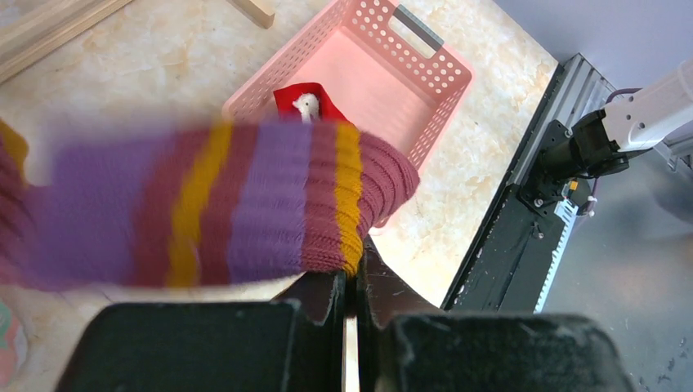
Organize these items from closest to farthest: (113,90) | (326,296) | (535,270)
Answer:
(326,296), (113,90), (535,270)

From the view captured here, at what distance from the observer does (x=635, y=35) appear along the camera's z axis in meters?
0.66

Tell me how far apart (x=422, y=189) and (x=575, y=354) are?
0.48 m

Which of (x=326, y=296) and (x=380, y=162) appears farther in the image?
(x=380, y=162)

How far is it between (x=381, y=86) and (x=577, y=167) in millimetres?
323

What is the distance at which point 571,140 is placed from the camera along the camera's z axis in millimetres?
540

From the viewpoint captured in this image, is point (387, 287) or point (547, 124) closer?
point (387, 287)

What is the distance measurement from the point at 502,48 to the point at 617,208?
36.2 cm

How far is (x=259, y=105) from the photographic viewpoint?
0.43 metres

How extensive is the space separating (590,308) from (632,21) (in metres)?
0.53

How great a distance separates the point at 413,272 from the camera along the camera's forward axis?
46.1cm

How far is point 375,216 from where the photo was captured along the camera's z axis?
127 millimetres

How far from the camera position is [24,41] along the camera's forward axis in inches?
14.70

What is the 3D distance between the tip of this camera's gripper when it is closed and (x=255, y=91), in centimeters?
29.6

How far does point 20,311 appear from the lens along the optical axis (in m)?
0.31

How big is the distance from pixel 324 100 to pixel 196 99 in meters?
0.15

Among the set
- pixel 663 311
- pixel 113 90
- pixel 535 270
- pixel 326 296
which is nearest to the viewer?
pixel 326 296

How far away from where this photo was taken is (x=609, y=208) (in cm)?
62.9

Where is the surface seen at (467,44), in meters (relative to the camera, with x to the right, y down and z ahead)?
(0.205, -0.271, 0.628)

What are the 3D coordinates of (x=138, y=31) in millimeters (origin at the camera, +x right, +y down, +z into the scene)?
(-259, -200, 424)

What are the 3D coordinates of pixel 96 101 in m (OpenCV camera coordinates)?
(-0.282, -0.104, 0.385)

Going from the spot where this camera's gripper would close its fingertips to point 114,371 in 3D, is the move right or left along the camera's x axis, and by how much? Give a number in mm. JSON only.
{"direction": "left", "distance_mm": 20}

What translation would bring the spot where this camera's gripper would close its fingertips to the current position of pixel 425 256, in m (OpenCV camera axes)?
(0.098, 0.061, 0.326)

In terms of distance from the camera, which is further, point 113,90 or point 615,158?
point 615,158

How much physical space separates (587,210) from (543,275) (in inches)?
6.71

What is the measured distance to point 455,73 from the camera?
50.0 centimetres

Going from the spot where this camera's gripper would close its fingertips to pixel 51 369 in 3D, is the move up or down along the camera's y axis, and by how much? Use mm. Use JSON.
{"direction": "down", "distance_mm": 134}
